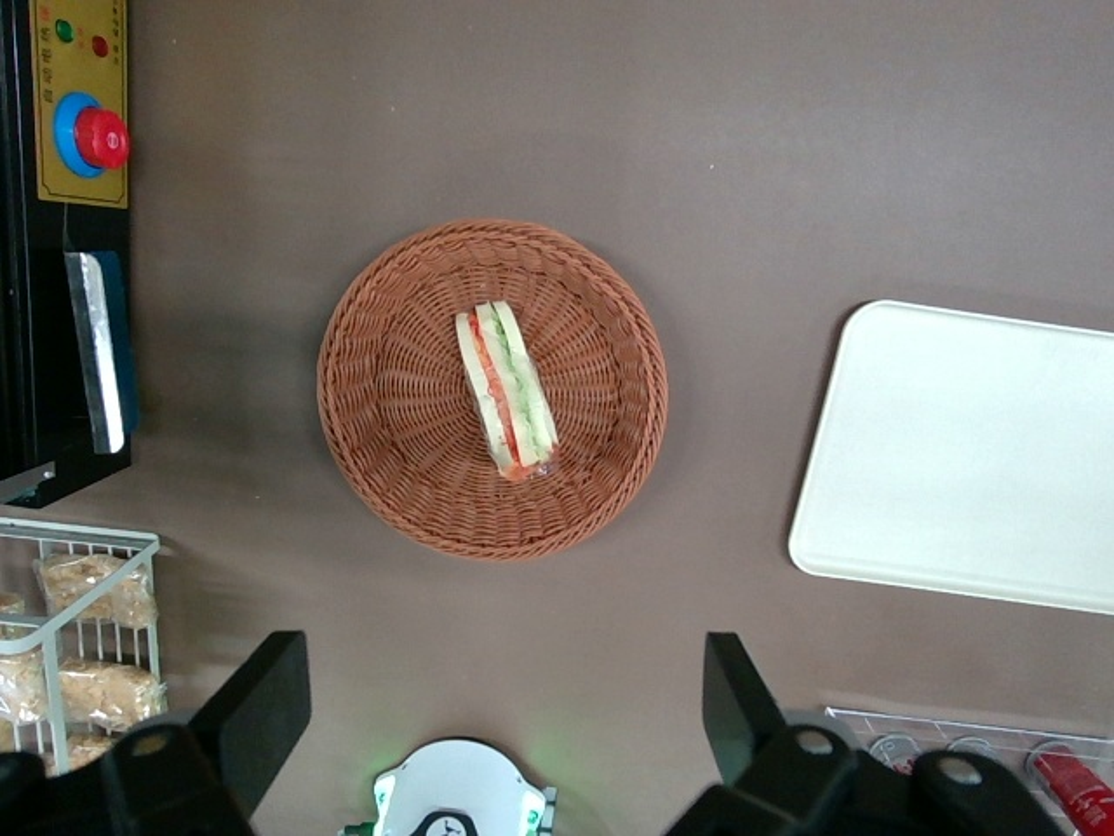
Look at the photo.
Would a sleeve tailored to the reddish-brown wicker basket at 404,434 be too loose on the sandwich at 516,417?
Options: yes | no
yes
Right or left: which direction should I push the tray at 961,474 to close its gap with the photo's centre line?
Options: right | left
left
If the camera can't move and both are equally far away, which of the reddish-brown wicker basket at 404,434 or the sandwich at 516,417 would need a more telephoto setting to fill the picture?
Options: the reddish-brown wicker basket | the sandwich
the sandwich
